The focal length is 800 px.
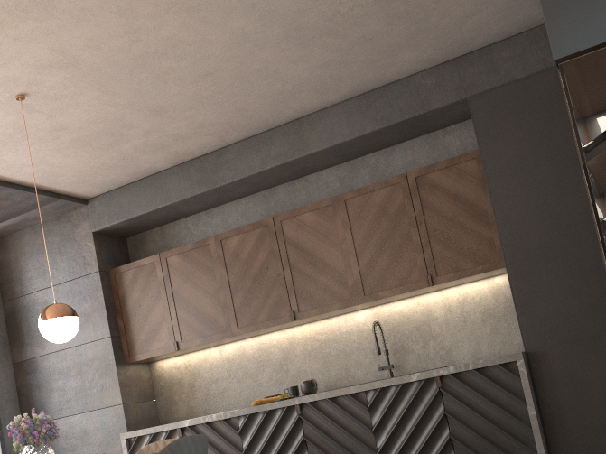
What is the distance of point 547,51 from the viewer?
5595 millimetres

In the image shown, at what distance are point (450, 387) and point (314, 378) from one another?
1.39m

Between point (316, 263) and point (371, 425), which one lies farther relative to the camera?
point (316, 263)

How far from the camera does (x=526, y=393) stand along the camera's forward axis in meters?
5.23

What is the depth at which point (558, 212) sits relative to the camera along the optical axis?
540cm

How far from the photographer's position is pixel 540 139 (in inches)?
217

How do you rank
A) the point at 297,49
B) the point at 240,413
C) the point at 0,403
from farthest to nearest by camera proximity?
the point at 0,403 → the point at 240,413 → the point at 297,49

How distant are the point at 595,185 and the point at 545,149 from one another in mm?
1842

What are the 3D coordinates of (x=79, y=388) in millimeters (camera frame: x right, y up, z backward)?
(-1995, -1433, -6929)

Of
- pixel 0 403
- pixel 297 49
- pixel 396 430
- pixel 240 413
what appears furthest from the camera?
pixel 0 403

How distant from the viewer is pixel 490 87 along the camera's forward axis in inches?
225

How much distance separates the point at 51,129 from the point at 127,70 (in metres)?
0.91

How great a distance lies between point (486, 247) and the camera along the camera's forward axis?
5.73 m

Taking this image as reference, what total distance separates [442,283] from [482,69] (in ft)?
4.90

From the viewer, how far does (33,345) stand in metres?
7.21

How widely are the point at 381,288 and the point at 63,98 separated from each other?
8.56ft

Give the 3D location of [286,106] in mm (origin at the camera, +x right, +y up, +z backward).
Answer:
(-124, 872, -6053)

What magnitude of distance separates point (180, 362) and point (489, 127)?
11.0 feet

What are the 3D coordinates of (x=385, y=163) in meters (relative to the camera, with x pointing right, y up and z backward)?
(0.65, 0.49, -6.50)

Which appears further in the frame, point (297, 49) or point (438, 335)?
point (438, 335)

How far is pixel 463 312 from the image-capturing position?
239 inches

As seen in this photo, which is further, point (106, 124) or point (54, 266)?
point (54, 266)

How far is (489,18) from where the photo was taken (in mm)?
5366
